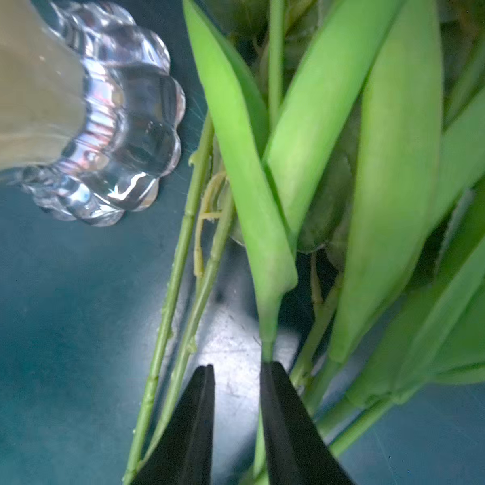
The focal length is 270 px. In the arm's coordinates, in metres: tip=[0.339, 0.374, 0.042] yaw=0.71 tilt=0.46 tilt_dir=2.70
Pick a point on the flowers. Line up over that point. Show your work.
Flowers: pixel (391, 188)
Spot straight below the gripper: (246, 347)
Gap right in the picture ≈ 0.043 m
Gap up in the picture ≈ 0.062 m
Picture right, in the arm's axes = (cos(yaw), sin(yaw)) = (cos(0.71), sin(0.71)) = (0.758, 0.652)
Picture up, in the arm's axes = (-sin(yaw), cos(yaw)) = (-0.652, 0.758)
Move = gap right × picture right + gap up × picture up = 0.043 × (0.758, 0.652) + 0.062 × (-0.652, 0.758) = (-0.008, 0.075) m
Target = tip + move = (0.339, 0.374) + (-0.008, 0.075) = (0.331, 0.449) m
Length of the move = √((-0.008)² + 0.075²) = 0.075 m
Lined up already (within 0.02 m)? 0.075 ≥ 0.02, so no
